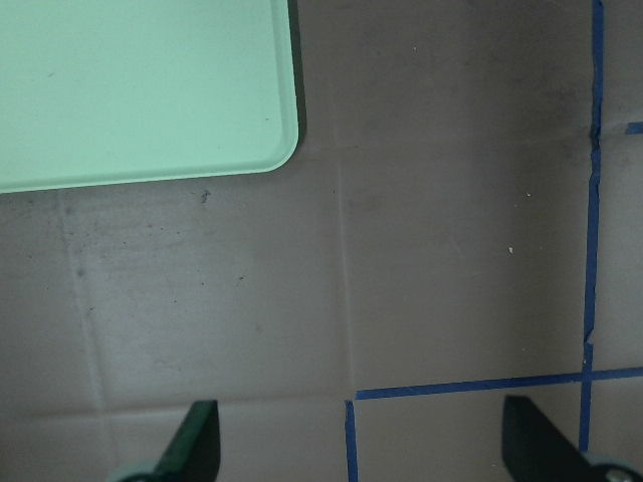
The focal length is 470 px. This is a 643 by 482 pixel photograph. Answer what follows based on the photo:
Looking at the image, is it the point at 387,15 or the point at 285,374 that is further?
the point at 285,374

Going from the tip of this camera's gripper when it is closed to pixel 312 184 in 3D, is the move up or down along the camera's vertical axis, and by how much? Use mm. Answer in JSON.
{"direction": "up", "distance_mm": 109}

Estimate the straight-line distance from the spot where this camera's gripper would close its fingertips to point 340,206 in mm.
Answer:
283

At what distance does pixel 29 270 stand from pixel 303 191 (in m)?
0.268

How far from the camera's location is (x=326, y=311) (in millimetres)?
448

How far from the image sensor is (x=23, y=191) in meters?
0.416

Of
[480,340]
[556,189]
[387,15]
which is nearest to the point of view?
[387,15]

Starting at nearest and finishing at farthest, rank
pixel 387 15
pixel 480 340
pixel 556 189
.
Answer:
pixel 387 15
pixel 556 189
pixel 480 340

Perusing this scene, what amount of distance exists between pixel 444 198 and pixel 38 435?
1.529 ft

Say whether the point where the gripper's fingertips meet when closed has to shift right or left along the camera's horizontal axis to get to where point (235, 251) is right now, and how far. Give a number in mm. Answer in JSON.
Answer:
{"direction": "left", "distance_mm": 94}

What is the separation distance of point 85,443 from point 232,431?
0.493ft

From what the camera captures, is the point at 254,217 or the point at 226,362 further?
the point at 226,362

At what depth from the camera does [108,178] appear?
41.7 cm

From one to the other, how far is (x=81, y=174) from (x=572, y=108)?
44.0 centimetres

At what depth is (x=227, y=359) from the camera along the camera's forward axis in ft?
1.498

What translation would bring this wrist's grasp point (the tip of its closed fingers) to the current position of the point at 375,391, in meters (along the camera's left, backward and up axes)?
(-0.040, -0.305, -0.092)

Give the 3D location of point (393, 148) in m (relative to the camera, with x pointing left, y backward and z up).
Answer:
(-0.062, -0.419, 0.083)

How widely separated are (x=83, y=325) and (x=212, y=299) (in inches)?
5.00

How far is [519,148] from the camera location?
1.378ft

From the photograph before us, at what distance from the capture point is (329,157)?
16.51 inches

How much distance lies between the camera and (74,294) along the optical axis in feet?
1.449

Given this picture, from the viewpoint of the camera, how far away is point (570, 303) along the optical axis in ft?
1.477

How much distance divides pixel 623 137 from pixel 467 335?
0.230 meters

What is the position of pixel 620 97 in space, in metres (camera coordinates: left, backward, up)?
(-0.263, -0.412, 0.127)

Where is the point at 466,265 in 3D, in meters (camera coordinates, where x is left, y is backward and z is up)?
(-0.135, -0.441, -0.023)

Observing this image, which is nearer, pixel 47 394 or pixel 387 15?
pixel 387 15

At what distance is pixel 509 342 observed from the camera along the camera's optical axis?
0.457m
